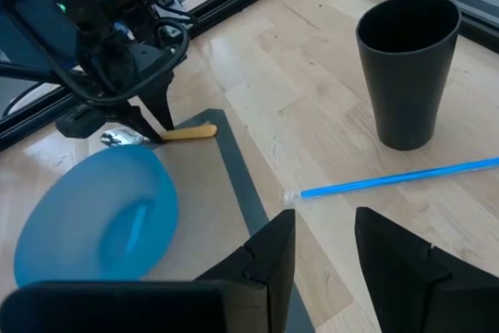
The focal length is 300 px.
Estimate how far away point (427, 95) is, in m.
0.25
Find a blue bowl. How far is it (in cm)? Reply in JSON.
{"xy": [100, 228], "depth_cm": 36.9}
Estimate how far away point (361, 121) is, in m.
0.35
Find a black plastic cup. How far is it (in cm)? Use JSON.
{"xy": [407, 28], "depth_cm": 26.4}
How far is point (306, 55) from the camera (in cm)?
45.5
